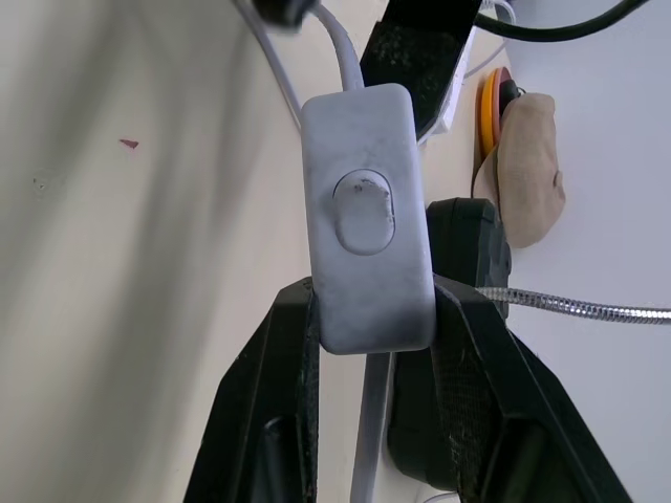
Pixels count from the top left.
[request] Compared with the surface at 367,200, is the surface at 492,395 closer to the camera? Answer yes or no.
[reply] Yes
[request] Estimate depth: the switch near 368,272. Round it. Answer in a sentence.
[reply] The estimated depth of the switch near 368,272 from the camera is 8cm.
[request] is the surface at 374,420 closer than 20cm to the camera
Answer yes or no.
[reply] Yes
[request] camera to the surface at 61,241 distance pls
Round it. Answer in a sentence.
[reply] In this image, the depth of the surface at 61,241 is roughly 13cm.
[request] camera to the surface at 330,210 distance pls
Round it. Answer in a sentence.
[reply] From the lens, the surface at 330,210 is about 8cm away.
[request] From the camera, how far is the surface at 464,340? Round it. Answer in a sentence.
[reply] The range from the camera to the surface at 464,340 is 7cm.
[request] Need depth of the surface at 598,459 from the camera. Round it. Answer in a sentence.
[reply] The scene depth at the surface at 598,459 is 6cm.
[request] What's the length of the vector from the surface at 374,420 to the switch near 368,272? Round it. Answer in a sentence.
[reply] Between the surface at 374,420 and the switch near 368,272, the distance is 4cm.
